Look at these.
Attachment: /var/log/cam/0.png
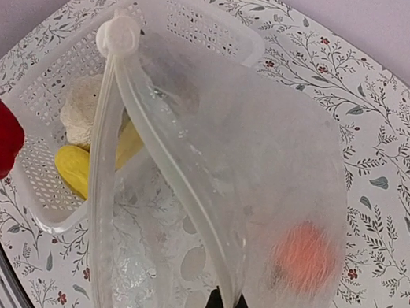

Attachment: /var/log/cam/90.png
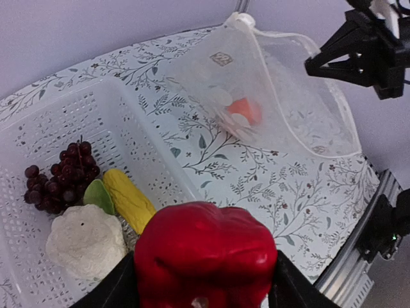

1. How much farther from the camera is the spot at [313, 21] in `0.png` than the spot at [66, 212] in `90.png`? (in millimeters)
191 mm
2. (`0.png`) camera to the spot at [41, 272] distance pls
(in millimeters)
around 331 mm
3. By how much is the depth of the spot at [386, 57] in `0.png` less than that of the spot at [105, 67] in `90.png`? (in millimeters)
82 mm
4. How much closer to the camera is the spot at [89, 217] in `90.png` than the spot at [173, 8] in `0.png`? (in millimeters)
139 mm
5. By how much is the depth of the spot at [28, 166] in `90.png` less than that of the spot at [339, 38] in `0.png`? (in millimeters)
115 mm
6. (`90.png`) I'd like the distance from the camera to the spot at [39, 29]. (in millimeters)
around 336 mm
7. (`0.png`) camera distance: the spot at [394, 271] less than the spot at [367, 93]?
yes
